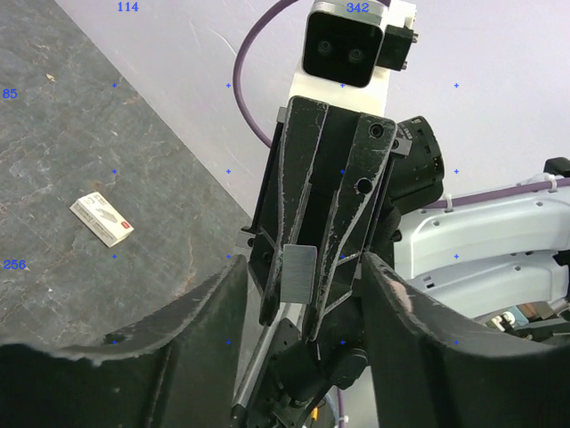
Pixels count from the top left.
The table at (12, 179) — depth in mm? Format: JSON {"answer_mm": 363}
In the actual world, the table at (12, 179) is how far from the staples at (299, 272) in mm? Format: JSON {"answer_mm": 335}
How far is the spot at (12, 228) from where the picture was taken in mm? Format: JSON {"answer_mm": 331}
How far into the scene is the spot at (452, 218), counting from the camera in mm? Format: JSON {"answer_mm": 332}
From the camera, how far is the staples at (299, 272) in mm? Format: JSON {"answer_mm": 149}
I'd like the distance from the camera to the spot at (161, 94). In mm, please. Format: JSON {"answer_mm": 694}
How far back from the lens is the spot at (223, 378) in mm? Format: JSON {"answer_mm": 103}
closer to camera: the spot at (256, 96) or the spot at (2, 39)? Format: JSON {"answer": "spot at (2, 39)"}
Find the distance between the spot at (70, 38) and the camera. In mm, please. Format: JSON {"answer_mm": 606}
